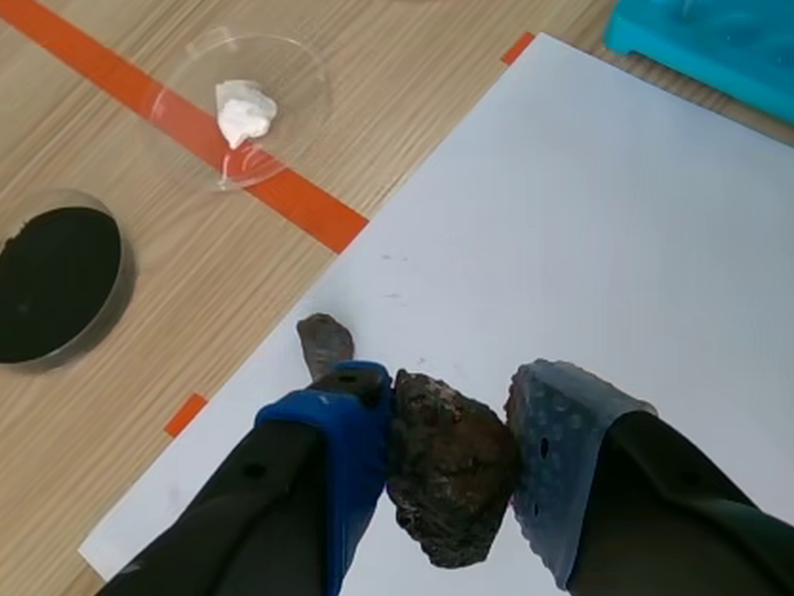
Determine the length of the dark mineral.
Around 35 millimeters, longest side.
Which one is farther, camera-wise: the dark mineral or the white sheet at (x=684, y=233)?
The white sheet is the more distant one.
How wide does the hand have to open to take the dark mineral?
I'd say 25 millimeters.
Where along the depth axis is the smaller stone, counting from the camera?
That's 280 millimeters.
